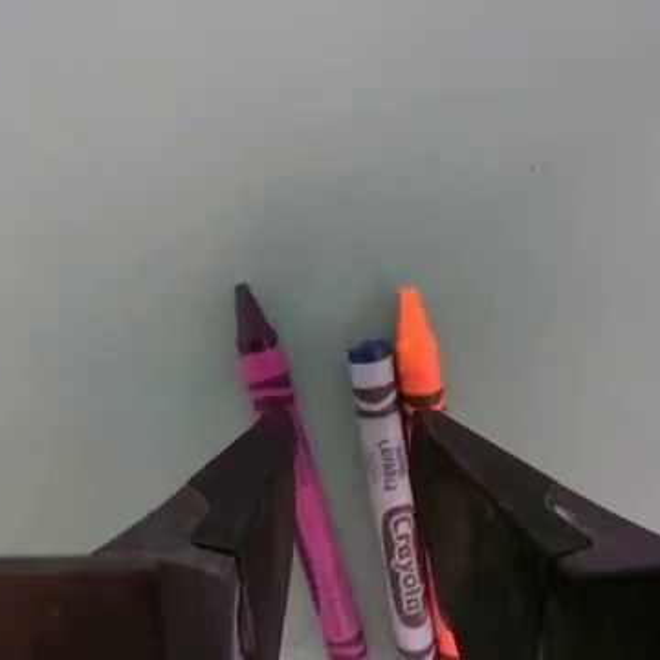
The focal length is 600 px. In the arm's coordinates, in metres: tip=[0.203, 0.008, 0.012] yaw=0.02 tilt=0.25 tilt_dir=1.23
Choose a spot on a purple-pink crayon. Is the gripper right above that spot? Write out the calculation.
Purple-pink crayon: at (263, 360)
Spot straight below the gripper: (326, 396)
Error right in the image ≈ -0.016 m
Error up in the image ≈ 0.011 m
Image right, in the arm's axes = (cos(yaw), sin(yaw)) = (cos(0.02), sin(0.02)) = (1.000, 0.020)
Image up, in the arm's axes = (-sin(yaw), cos(yaw)) = (-0.020, 1.000)
Move = error right × image right + error up × image up = -0.016 × (1.000, 0.020) + 0.011 × (-0.020, 1.000) = (-0.016, 0.011) m
Target = tip + move = (0.203, 0.008) + (-0.016, 0.011) = (0.187, 0.019) m
Length of the move = √((-0.016)² + 0.011²) = 0.019 m
Lined up (within 0.02 m)? 0.019 < 0.02, so yes
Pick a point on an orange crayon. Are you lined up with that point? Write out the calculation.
Orange crayon: at (417, 351)
Spot straight below the gripper: (326, 396)
Error right in the image ≈ 0.018 m
Error up in the image ≈ 0.013 m
Image right, in the arm's axes = (cos(yaw), sin(yaw)) = (cos(0.02), sin(0.02)) = (1.000, 0.020)
Image up, in the arm's axes = (-sin(yaw), cos(yaw)) = (-0.020, 1.000)
Move = error right × image right + error up × image up = 0.018 × (1.000, 0.020) + 0.013 × (-0.020, 1.000) = (0.018, 0.013) m
Target = tip + move = (0.203, 0.008) + (0.018, 0.013) = (0.221, 0.021) m
Length of the move = √(0.018² + 0.013²) = 0.022 m
Lined up (within 0.02 m)? 0.022 ≥ 0.02, so no
